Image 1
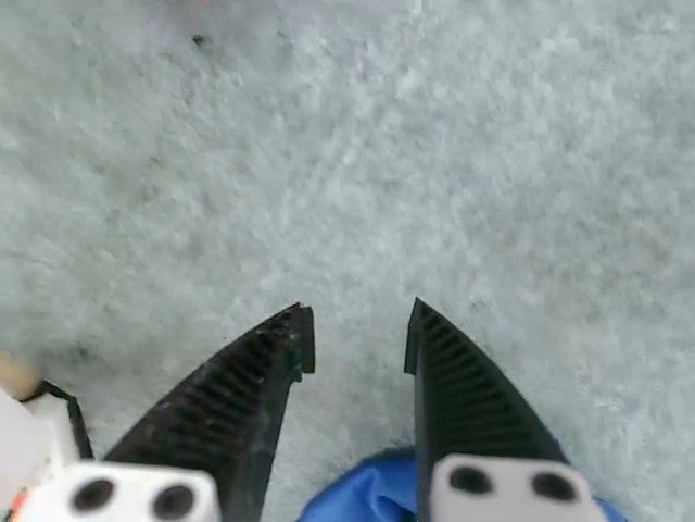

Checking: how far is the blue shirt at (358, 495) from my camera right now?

27.0 centimetres.

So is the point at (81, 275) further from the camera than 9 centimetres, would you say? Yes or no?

Yes.

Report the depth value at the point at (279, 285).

22.6 centimetres.

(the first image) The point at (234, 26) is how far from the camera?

18.3 centimetres.

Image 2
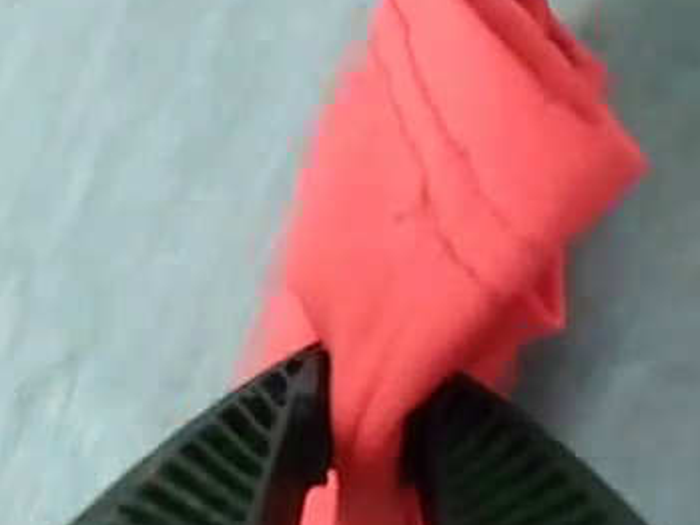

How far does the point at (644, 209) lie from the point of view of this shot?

20.5 centimetres.

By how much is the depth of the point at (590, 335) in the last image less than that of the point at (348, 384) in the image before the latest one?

3.6 centimetres.

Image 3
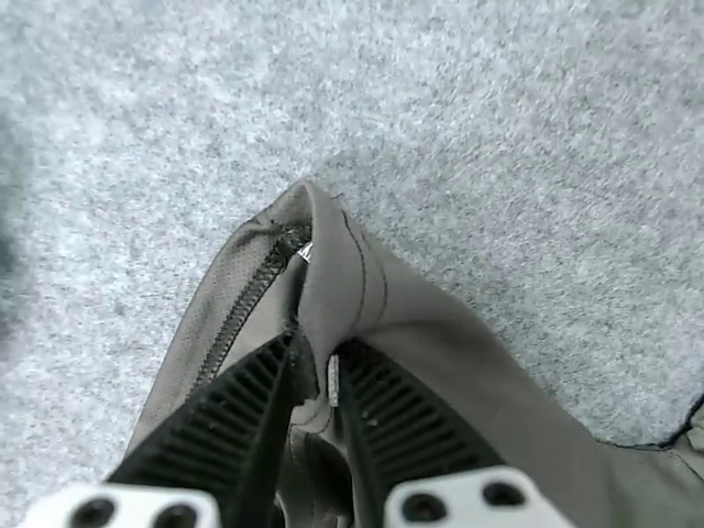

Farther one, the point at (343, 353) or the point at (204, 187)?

The point at (204, 187).

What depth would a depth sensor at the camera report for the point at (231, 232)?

15.6 centimetres.

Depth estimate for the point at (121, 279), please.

16.0 centimetres.

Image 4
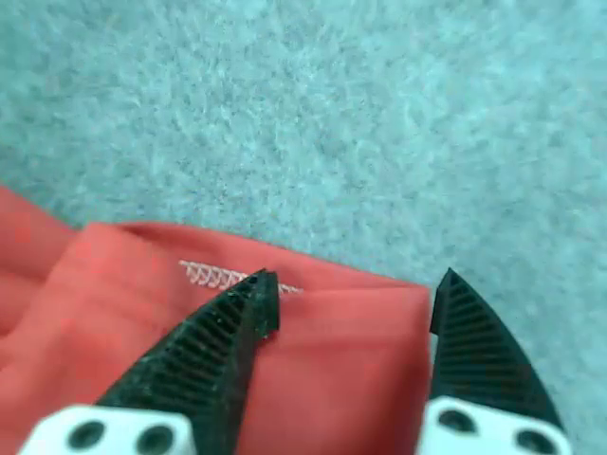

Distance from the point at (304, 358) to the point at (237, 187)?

5.8 centimetres.

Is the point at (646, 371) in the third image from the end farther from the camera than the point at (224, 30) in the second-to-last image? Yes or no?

Yes.

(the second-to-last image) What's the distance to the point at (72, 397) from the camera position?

17.5 centimetres.

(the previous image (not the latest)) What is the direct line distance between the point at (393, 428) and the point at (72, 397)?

13.3 centimetres.

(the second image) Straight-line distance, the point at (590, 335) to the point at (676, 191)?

3.9 centimetres.

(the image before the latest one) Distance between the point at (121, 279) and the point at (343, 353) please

8.1 centimetres.

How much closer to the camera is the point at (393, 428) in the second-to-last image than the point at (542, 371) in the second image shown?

12.6 centimetres.

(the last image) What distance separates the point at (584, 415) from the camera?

15.5 centimetres.

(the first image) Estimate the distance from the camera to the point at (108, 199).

20.9 centimetres.

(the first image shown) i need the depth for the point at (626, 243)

22.0 centimetres.

